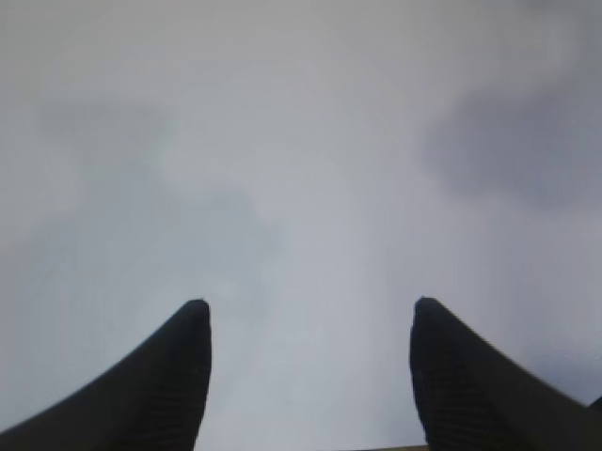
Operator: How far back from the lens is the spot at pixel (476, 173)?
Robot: Approximately 303 millimetres.
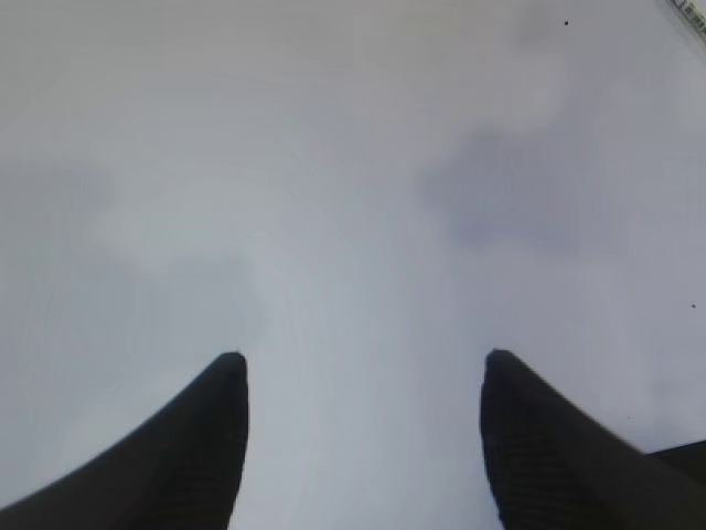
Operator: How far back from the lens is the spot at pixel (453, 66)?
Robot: Approximately 333 millimetres.
